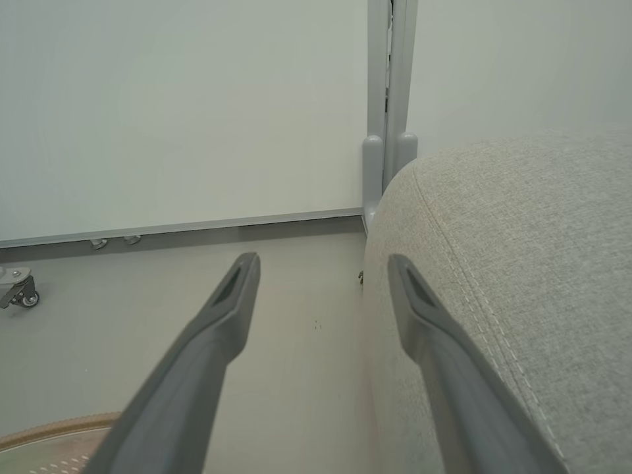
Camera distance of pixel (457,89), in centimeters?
Depth: 56 cm.

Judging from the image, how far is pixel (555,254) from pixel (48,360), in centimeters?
That's roughly 74 cm.

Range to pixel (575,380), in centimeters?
The depth is 13 cm.

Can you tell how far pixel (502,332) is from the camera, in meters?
Around 0.16 m.

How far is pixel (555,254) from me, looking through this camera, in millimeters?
Its depth is about 169 mm.

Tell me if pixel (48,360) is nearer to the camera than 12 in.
No

